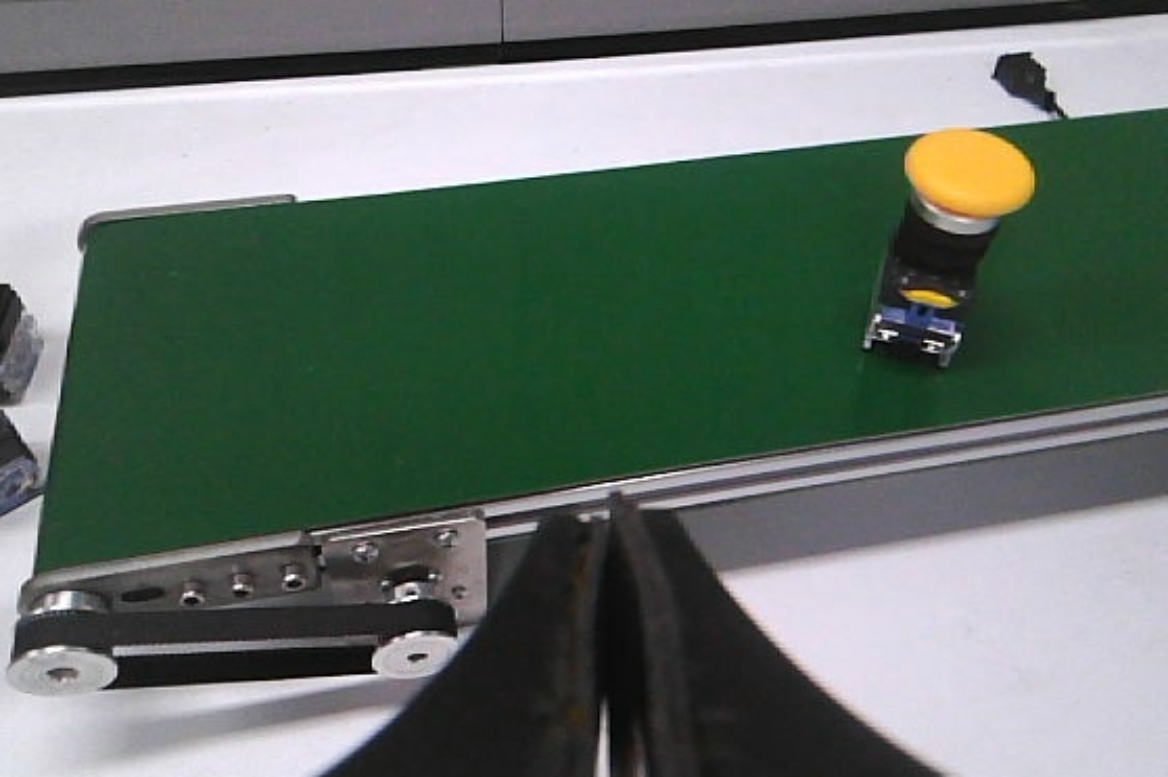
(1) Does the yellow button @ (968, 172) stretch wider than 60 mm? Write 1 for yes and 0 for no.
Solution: 0
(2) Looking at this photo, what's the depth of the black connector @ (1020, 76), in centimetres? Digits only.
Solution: 57.7
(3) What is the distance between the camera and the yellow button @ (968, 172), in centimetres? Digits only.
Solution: 31.9
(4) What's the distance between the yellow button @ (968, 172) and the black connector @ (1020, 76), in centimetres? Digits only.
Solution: 30.0
